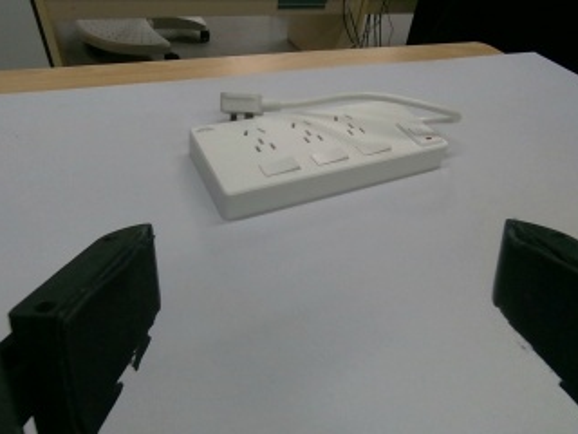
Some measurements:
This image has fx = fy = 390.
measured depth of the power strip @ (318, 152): 311 mm
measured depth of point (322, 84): 455 mm
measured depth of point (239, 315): 229 mm
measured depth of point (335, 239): 283 mm
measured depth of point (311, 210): 301 mm
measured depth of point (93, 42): 1689 mm
